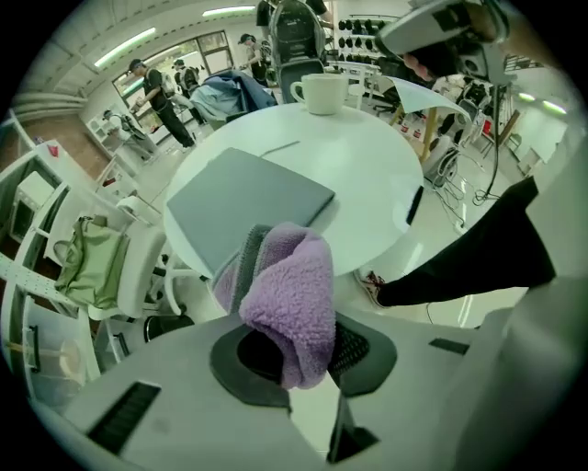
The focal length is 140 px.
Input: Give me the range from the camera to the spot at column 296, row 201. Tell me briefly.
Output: Depth: 5.8 inches.
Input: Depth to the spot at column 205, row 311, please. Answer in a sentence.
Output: It's 30.0 inches away.
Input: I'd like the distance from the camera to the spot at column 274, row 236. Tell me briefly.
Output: About 4.4 inches.
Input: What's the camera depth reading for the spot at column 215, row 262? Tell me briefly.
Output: 5.0 inches.
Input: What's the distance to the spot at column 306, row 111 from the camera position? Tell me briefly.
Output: About 11.2 inches from the camera.
